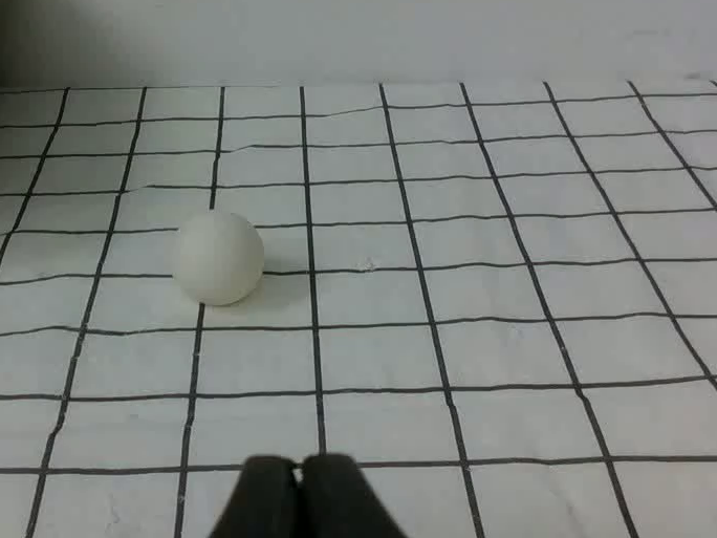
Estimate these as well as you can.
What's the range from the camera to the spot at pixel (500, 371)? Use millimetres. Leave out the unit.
366

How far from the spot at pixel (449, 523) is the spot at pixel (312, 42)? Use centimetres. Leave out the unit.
35

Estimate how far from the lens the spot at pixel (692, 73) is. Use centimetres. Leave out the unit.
58

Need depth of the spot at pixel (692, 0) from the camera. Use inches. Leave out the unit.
22

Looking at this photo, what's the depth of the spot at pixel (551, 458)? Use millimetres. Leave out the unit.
330

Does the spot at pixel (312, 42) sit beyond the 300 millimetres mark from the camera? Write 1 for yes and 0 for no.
1

